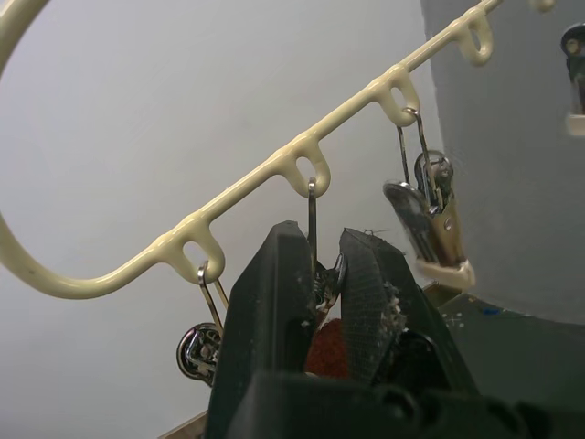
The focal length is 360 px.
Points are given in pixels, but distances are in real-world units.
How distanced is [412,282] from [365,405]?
34 mm

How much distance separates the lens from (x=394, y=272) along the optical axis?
0.251 ft

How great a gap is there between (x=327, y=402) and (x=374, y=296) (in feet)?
0.104

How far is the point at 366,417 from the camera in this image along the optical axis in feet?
0.148

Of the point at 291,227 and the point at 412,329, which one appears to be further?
the point at 291,227

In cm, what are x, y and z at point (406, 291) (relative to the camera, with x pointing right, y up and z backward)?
(2.3, -1.4, -7.2)

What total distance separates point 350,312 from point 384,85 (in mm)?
96

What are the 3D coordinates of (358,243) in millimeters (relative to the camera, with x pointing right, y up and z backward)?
(17, -6, -93)

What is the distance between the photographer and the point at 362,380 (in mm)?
68

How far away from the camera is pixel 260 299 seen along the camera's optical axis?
0.068m

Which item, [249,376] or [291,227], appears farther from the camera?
[291,227]

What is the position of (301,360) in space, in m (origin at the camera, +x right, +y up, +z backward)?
(0.002, -0.024, -0.062)

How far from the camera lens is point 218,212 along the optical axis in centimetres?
11.9

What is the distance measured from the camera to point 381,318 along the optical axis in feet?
0.224

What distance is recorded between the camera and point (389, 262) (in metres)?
0.079

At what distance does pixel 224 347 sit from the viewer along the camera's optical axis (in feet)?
0.208

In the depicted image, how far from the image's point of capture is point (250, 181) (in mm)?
123

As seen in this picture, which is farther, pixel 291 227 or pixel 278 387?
pixel 291 227

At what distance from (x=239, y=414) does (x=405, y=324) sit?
3.3 centimetres
